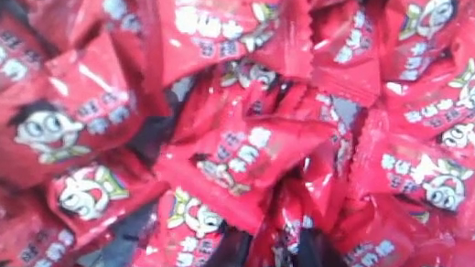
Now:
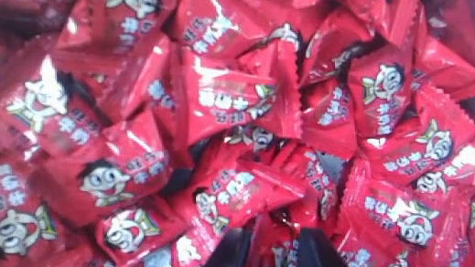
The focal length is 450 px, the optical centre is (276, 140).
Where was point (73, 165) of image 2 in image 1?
[3, 108]
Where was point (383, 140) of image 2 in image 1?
[406, 85]
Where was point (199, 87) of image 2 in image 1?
[175, 6]
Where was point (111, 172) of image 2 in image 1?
[55, 118]
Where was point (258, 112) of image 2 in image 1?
[256, 43]
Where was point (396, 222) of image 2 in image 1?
[421, 184]
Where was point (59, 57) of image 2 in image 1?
out of view
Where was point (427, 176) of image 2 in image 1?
[456, 128]
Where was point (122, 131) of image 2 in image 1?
[71, 63]
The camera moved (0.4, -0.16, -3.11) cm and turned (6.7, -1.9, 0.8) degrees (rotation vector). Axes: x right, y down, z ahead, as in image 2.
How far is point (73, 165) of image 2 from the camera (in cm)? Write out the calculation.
Same point in image 1: (3, 108)
Lens distortion: small
Without the rotation = (3, 108) rotated by (-6.7, 1.9, -0.8) degrees = (23, 164)
Shift in x = 23 - 73 = -50 px
Pixels from centre = 23 - 276 = -253 px
Depth = (focal length * move right - pixels from centre * move ahead) / shift = (450 * 0.4 - (-253) * (-3.11)) / (-50) = (180 - 786.83) / (-50) = -606.83 / (-50) = 12.1 cm
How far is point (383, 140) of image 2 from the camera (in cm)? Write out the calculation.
Same point in image 1: (406, 85)
Lens distortion: small
Without the rotation = (406, 85) rotated by (-6.7, 1.9, -0.8) degrees = (421, 136)
Shift in x = 421 - 383 = 38 px
Pixels from centre = 421 - 276 = 145 px
Depth = (focal length * move right - pixels from centre * move ahead) / shift = (450 * 0.4 - 145 * (-3.11)) / 38 = (180 - (-450.95)) / 38 = 630.95 / 38 = 16.6 cm
